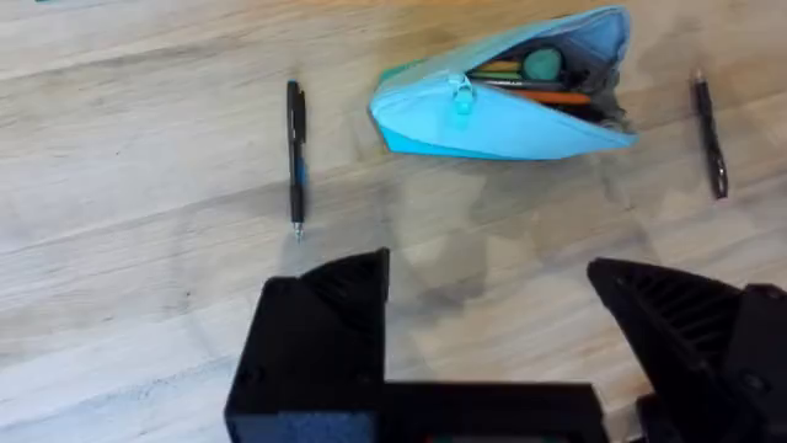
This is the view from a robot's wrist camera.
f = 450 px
The blue bag length (cm)? 23.2
Range to the blue bag (cm)? 37.1
What's the depth to the pen at (296, 97) (cm)? 40.6
